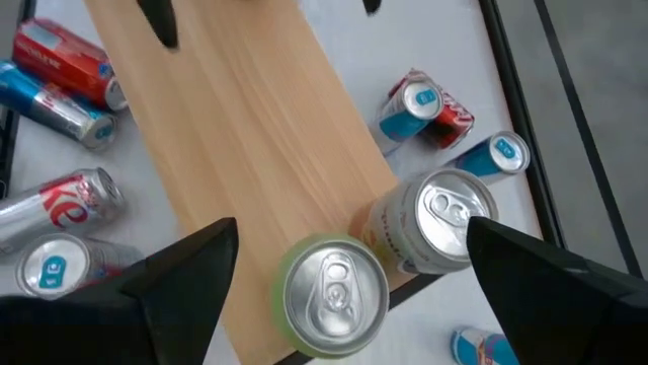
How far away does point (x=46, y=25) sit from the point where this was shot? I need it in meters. 0.385 metres
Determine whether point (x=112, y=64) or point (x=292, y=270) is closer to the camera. point (x=292, y=270)
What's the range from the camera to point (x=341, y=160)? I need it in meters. 0.318 metres
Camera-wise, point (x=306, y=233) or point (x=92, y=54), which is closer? point (x=306, y=233)
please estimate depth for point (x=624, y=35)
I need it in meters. 2.071 metres
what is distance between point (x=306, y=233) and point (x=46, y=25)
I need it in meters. 0.399 metres
